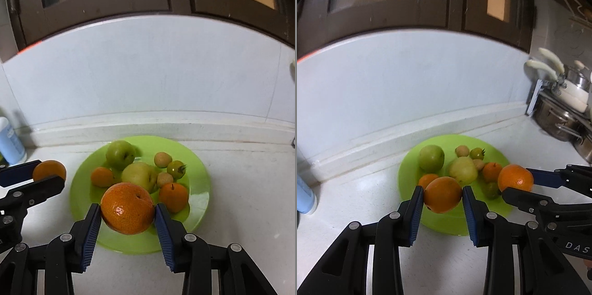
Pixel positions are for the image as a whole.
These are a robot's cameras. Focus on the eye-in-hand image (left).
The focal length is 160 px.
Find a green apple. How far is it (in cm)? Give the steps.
Pixel: (120, 152)
Endpoints: (114, 168), (126, 141)
Size in the image = √((126 − 114)² + (168 − 141)²) = 30 px
True size ≈ 5.0 cm
Distance from the camera = focal length × true size ÷ size in the image = 160 × 5.0 ÷ 30 = 26.7 cm
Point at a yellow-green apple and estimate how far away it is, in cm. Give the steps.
Pixel: (138, 175)
Endpoints: (124, 168), (156, 181)
Size in the image = √((156 − 124)² + (181 − 168)²) = 35 px
True size ≈ 4.9 cm
Distance from the camera = focal length × true size ÷ size in the image = 160 × 4.9 ÷ 35 = 22.4 cm
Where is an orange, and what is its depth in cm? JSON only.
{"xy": [48, 169], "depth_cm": 14.2}
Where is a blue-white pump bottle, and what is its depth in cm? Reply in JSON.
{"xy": [4, 139], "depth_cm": 28.5}
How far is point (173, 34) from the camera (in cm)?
18.6
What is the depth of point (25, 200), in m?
0.098
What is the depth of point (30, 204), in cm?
10.3
